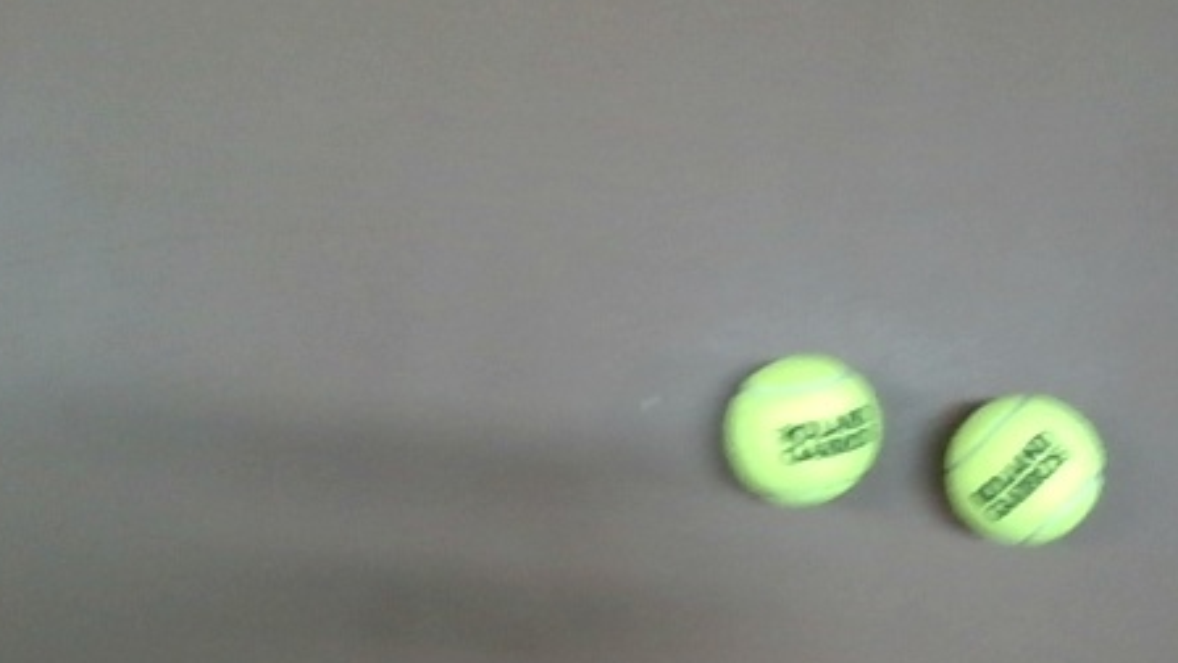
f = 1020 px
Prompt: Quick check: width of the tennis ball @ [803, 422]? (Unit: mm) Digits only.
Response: 70

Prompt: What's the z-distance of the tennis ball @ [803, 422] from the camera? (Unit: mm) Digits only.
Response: 439

